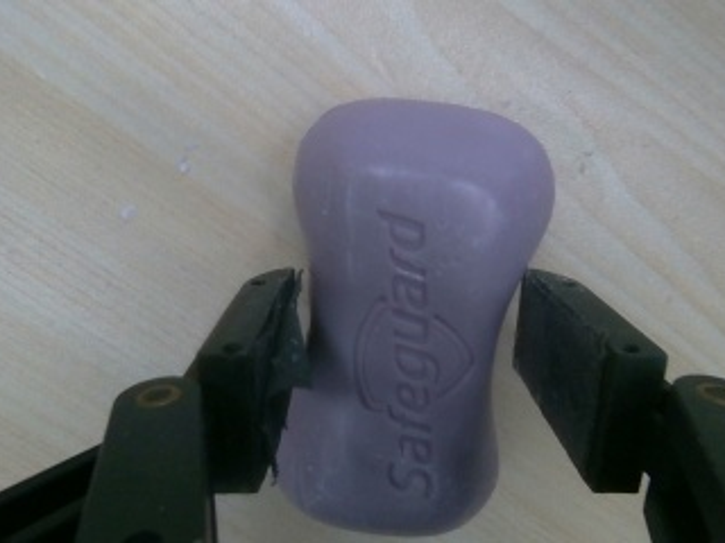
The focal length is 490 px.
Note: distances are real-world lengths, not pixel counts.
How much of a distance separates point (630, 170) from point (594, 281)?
29 mm

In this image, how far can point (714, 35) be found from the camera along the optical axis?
0.116 m

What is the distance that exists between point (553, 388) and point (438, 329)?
0.022 metres

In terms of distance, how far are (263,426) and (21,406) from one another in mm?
105

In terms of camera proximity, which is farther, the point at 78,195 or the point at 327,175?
the point at 78,195

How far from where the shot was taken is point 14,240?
0.126m

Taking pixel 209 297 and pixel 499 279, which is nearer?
pixel 499 279

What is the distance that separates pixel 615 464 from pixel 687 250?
83 mm

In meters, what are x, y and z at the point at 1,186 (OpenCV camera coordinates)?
(-0.090, -0.021, 0.123)

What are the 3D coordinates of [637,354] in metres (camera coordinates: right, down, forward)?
(0.037, 0.011, 0.066)

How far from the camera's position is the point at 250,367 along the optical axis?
0.067 metres

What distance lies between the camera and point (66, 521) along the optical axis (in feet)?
0.185

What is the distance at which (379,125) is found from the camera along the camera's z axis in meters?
0.079

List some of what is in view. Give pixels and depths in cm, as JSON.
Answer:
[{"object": "purple Safeguard soap bar", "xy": [418, 306], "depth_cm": 7.7}]

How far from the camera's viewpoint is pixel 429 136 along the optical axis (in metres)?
0.077

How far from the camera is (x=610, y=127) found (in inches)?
4.76

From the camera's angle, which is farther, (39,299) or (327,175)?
(39,299)

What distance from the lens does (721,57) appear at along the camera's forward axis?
0.118 metres
